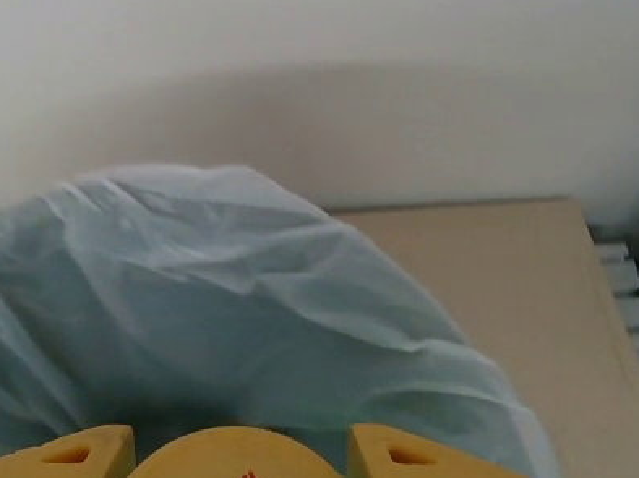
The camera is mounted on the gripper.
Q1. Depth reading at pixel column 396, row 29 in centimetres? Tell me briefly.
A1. Around 39.2 cm.

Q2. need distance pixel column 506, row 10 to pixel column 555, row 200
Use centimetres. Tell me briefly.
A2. About 21.8 cm apart.

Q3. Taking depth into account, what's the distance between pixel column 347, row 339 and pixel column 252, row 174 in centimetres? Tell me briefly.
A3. About 6.6 cm apart.

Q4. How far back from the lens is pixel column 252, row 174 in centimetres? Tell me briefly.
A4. Pixel column 252, row 174 sits about 22.4 cm away.

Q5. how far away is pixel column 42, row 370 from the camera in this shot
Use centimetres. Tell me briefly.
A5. Maybe 27.0 cm.

